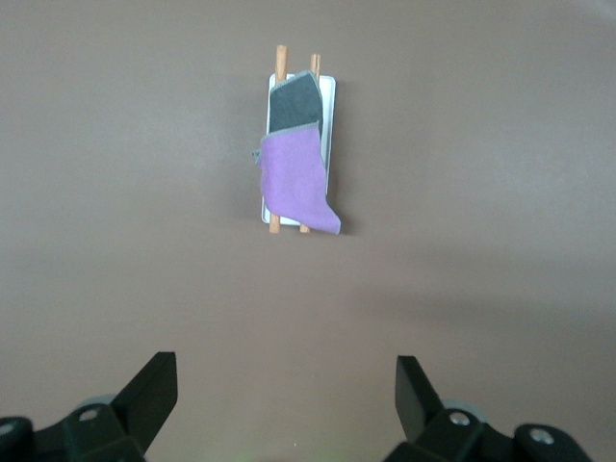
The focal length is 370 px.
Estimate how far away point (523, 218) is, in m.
0.601
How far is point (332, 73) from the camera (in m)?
0.598
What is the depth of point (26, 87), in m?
0.632
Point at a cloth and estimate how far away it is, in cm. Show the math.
Location: (294, 175)
Opposite edges: (283, 130), (305, 225)
Apparent size = √((305 - 283)² + (225 - 130)²) = 98 px
Actual size ≈ 12.8 cm
Distance = focal length · actual size / apparent size = 370 · 12.8 / 98 = 48.3 cm
